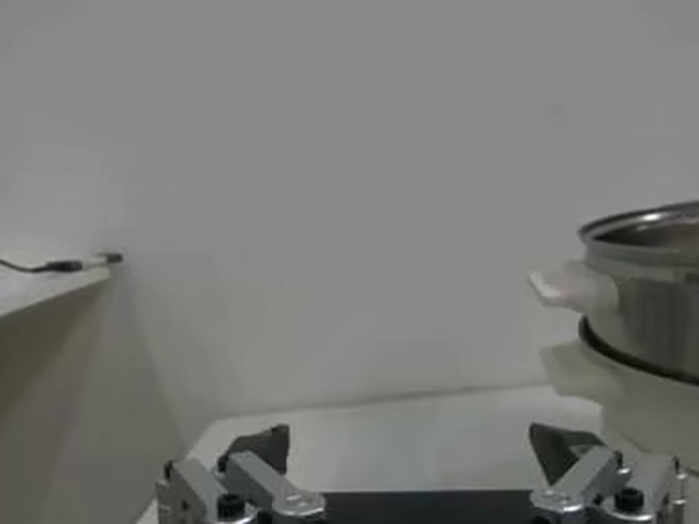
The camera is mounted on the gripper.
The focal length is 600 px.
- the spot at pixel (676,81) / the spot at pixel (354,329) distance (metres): 0.463
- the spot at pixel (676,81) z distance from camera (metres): 0.657
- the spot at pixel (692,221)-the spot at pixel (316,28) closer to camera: spot at pixel (692,221)
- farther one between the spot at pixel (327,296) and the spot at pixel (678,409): spot at pixel (327,296)
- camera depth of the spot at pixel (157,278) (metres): 0.742
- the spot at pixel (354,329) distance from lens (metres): 0.735
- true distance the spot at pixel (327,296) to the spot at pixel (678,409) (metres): 0.465
